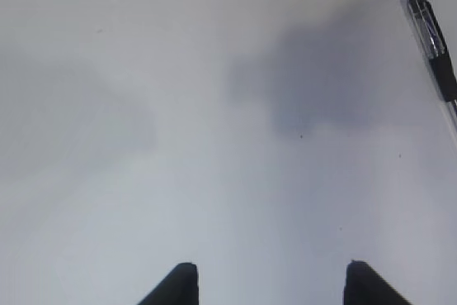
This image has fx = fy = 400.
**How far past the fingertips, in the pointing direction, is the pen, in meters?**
Around 0.173 meters forward.

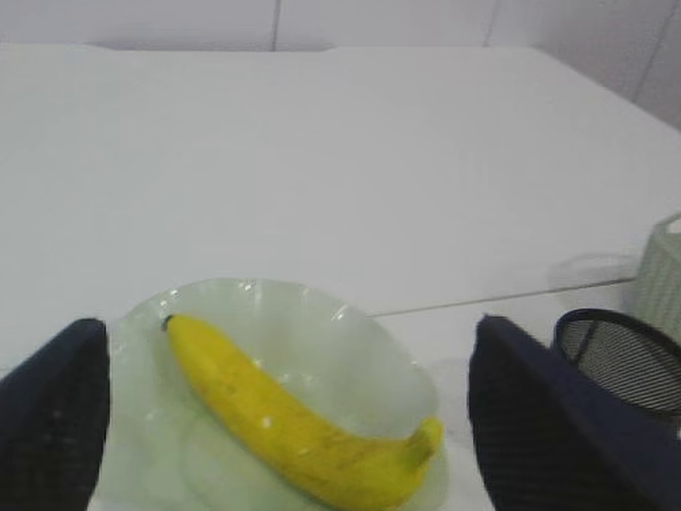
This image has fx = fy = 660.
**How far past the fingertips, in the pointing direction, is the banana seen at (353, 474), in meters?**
Around 0.187 meters forward.

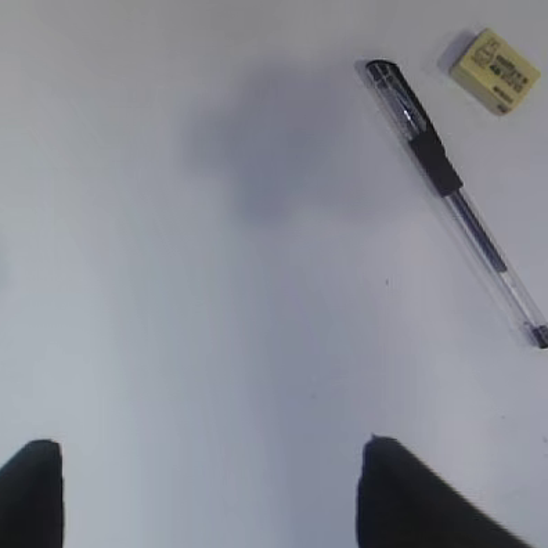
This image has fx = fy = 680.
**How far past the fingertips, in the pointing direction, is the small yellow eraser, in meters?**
Around 0.218 meters forward.

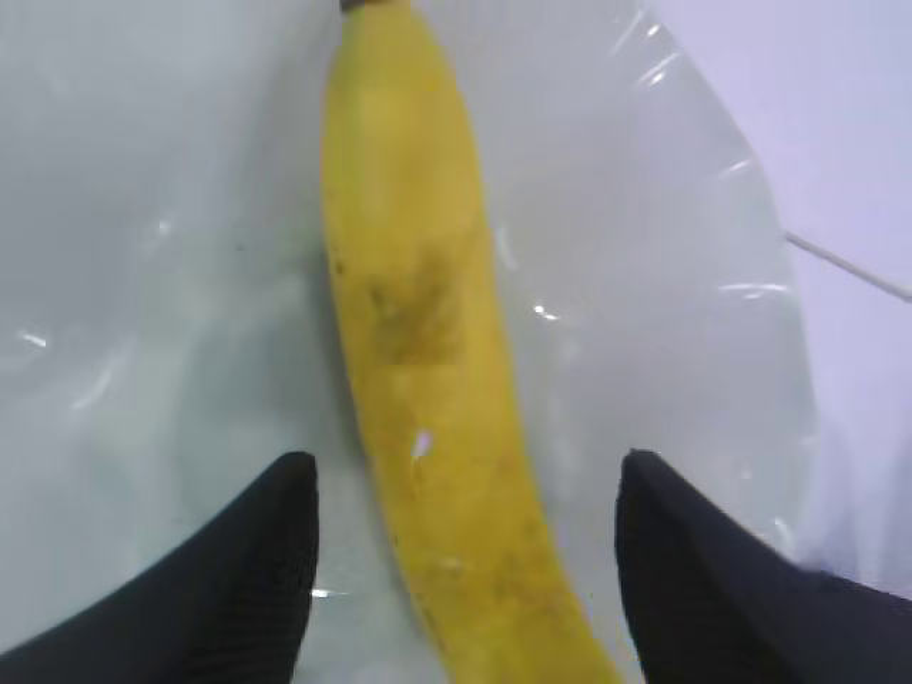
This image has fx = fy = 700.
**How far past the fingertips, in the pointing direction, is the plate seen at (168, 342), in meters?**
Around 0.047 meters forward.

